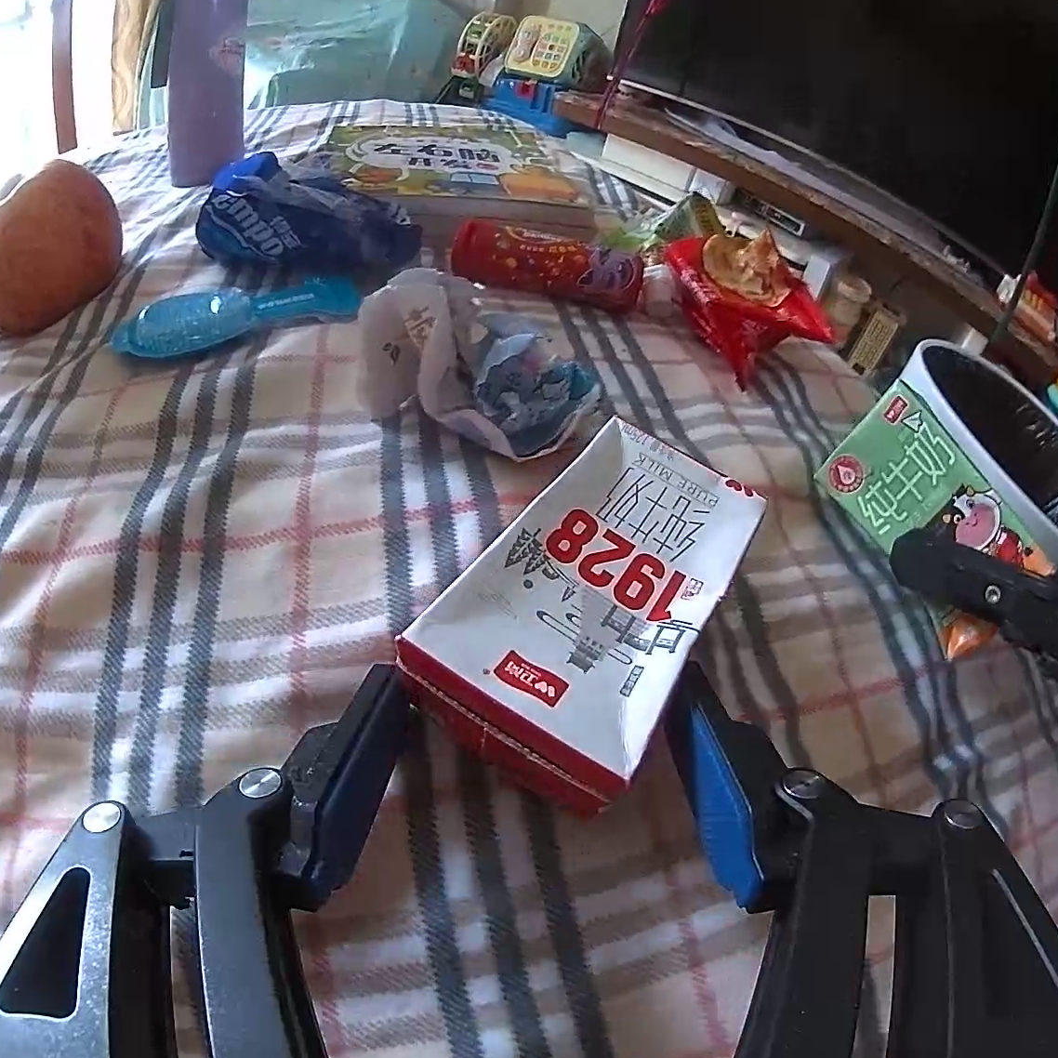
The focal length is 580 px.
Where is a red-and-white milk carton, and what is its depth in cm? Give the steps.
Position in the image: (596, 588)
Edge pixels: (484, 554), (684, 661)
Apparent span = √((684 - 484)² + (661 - 554)²) = 227 px
Physical span ≈ 4.4 cm
Depth = focal length × physical span / apparent span = 580 × 4.4 / 227 = 11.2 cm
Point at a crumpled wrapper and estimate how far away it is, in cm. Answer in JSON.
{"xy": [484, 364], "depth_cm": 15.8}
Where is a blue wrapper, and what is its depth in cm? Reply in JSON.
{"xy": [298, 225], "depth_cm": 21.1}
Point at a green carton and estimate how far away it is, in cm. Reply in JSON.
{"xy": [903, 485], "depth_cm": 15.9}
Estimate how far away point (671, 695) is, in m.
0.100
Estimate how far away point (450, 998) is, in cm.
8.7
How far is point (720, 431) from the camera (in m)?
0.208
